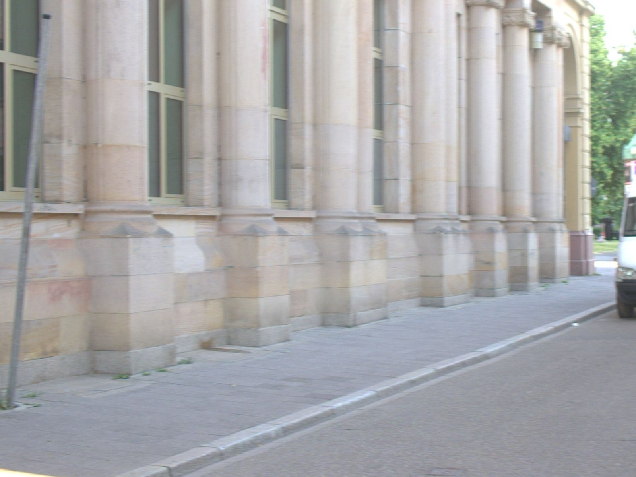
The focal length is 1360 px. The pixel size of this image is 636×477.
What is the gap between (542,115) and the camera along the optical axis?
31173mm

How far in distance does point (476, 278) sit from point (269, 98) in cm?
894

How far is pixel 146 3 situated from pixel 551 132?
19.5 m

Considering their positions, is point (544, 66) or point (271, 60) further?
point (544, 66)

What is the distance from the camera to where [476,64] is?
25.9m

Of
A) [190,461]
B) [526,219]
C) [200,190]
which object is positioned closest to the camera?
[190,461]

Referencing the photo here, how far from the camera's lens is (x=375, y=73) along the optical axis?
1920 centimetres

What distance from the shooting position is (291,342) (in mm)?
15973

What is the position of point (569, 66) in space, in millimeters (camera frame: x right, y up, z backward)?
(5866, 3981, -31650)

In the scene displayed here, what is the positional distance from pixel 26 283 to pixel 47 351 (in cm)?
69

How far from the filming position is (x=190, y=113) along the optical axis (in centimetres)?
1567

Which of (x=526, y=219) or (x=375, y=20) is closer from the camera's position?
(x=375, y=20)

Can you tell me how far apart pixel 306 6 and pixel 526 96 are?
11215 mm

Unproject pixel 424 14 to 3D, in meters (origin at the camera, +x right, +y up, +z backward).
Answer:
(1.79, 3.72, -22.77)

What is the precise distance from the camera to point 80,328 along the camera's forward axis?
12.5 meters

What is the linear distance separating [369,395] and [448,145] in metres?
11.0

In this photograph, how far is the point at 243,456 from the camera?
9472 millimetres

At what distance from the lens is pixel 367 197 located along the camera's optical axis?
744 inches

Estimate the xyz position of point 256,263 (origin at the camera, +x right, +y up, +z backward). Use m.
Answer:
(-0.70, -0.28, -15.56)

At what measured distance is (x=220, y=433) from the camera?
1015 centimetres

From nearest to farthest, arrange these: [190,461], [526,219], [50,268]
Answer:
[190,461] → [50,268] → [526,219]

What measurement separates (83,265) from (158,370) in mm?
1246

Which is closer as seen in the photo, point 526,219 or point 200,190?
point 200,190
